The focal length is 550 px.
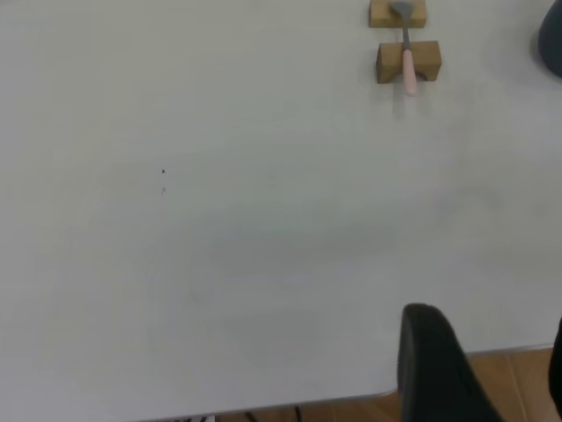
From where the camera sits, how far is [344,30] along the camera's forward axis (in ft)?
2.06

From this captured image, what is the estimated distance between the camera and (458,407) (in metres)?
0.08

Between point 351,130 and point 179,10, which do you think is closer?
point 351,130

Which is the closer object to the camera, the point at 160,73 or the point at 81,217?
the point at 81,217

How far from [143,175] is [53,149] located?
10.2 cm

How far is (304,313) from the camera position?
0.48 metres

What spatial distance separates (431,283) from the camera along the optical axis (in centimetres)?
49.0

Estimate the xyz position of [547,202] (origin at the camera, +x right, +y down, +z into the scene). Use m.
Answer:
(0.252, -0.008, 0.520)

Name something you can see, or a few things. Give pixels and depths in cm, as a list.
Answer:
- grey cup (555, 41): 56.0 cm

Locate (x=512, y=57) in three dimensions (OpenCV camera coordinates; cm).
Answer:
(25.0, -16.6, 59.8)

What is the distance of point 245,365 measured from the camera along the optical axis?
1.528ft

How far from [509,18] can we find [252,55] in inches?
11.51

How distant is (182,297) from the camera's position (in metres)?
0.49

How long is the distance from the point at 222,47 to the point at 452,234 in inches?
12.86

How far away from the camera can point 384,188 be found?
53.5 centimetres

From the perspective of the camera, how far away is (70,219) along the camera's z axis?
53.6 cm

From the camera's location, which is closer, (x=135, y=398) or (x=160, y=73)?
(x=135, y=398)

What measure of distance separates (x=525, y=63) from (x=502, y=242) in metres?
0.22
